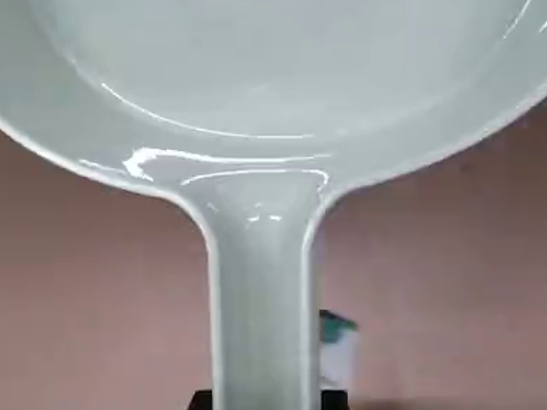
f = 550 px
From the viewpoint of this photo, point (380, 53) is 20 cm away.
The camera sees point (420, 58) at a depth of 20 cm.
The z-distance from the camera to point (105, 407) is 38 cm.
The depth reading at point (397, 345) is 32 cm.
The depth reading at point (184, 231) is 33 cm.
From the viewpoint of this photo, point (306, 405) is 14 cm away.
